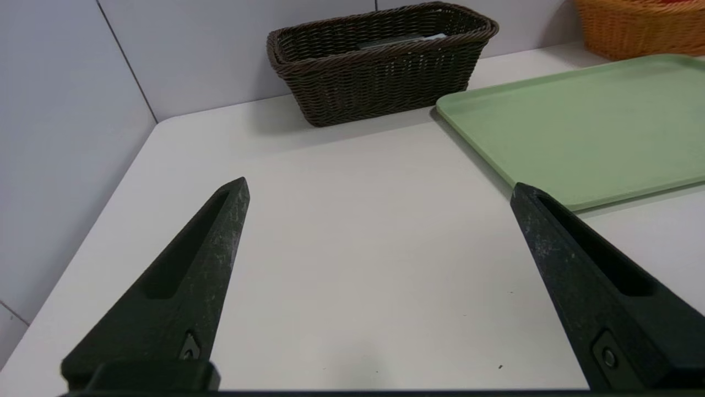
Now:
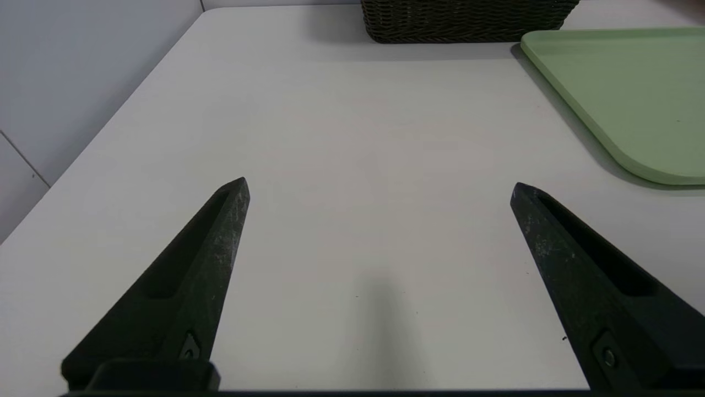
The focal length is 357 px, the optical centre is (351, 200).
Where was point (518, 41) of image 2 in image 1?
[434, 105]
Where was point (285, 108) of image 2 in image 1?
hidden
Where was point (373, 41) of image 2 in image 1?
[312, 126]
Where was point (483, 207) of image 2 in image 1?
[420, 263]
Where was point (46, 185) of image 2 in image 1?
[25, 324]
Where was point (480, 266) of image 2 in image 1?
[423, 317]
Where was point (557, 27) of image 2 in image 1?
[464, 89]
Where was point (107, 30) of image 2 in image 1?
[70, 163]
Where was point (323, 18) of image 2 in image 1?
[266, 111]
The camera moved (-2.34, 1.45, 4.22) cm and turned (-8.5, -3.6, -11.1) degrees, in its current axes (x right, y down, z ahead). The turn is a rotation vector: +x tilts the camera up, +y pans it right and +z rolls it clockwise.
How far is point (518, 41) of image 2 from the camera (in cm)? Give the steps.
In image 1: (434, 105)
Lens distortion: small
With the camera's turn undone = (434, 105) rotated by (8.5, 3.6, 11.1) degrees = (486, 65)
Disparity in x = 486 - 518 = -32 px
Pixels from centre = 486 - 351 = 135 px
Depth = (focal length * move right - pixels from centre * move ahead) / disparity = (357 * (-2.34) - 135 * 4.22) / (-32) = (-835.38 - 569.7) / (-32) = -1405.08 / (-32) = 43.9 cm
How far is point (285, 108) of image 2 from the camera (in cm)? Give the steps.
In image 1: hidden, so can't triangulate
Depth by eye ~ 33.5 cm
